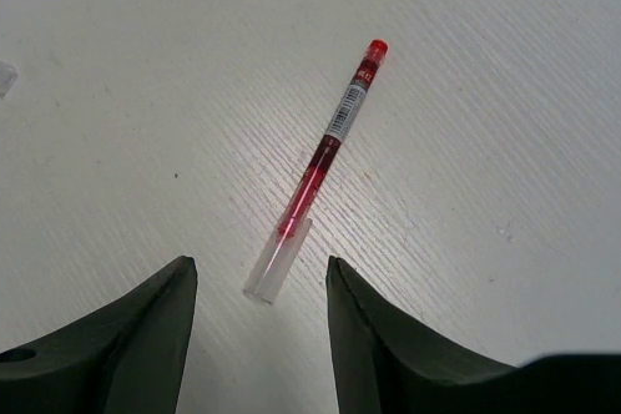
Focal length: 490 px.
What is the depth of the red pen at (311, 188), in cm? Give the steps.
Real span: about 14.2 cm
Opposite edges: (257, 297), (384, 43)
Span in pixels = sqrt((384 - 257)^2 + (297 - 43)^2) = 284 px
Distance = focal length * real span / span in pixels = 490 * 14.2 / 284 = 24.5 cm
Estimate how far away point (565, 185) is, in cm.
24.1
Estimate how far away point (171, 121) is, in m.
0.245
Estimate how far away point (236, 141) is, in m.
0.243
